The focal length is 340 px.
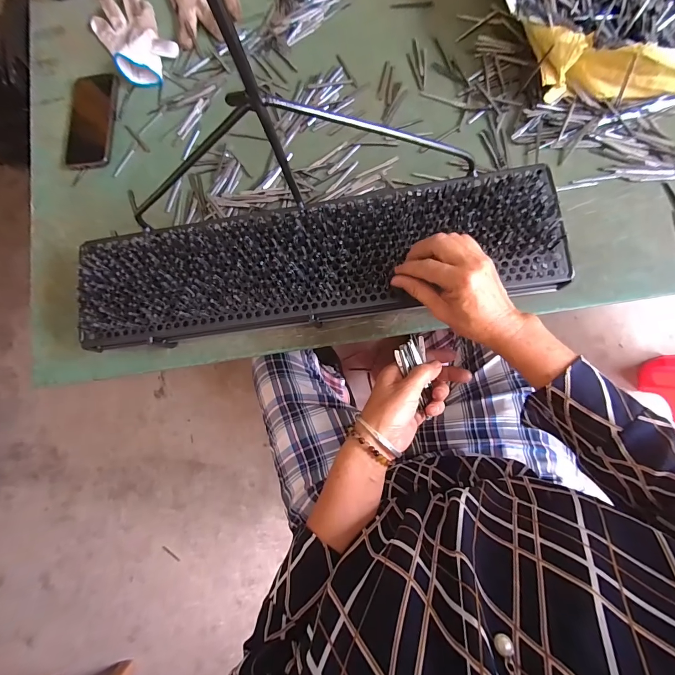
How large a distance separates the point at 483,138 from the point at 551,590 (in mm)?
520

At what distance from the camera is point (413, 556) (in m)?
0.253

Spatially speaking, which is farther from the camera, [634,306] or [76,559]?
[76,559]

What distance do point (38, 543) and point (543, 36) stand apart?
182.5 cm

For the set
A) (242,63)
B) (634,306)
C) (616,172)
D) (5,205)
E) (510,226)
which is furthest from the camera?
(5,205)

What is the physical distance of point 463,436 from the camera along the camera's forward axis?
0.466 m

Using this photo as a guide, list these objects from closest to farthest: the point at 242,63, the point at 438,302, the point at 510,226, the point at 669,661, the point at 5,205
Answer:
the point at 669,661 < the point at 242,63 < the point at 438,302 < the point at 510,226 < the point at 5,205

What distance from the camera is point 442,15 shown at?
515 millimetres

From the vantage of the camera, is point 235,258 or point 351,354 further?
point 351,354

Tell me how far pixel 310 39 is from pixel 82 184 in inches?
17.14

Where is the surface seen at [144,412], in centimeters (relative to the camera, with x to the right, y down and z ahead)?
(-65.7, 25.6, 115.4)

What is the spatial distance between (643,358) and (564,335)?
21.5 cm

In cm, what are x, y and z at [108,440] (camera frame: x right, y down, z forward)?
(-77.3, 34.8, 114.1)

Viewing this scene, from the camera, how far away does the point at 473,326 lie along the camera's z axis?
0.325 metres

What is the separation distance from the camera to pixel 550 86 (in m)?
0.458

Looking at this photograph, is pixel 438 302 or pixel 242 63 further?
pixel 438 302

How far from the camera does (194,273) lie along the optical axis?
1.362 ft

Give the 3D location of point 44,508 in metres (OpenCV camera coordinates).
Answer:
(-0.979, 0.572, 1.131)

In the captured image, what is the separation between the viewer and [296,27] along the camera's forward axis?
539mm

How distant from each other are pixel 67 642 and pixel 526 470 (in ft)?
5.022

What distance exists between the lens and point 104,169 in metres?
0.551

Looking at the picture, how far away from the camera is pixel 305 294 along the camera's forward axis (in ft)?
1.333

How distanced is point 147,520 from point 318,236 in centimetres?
117.8
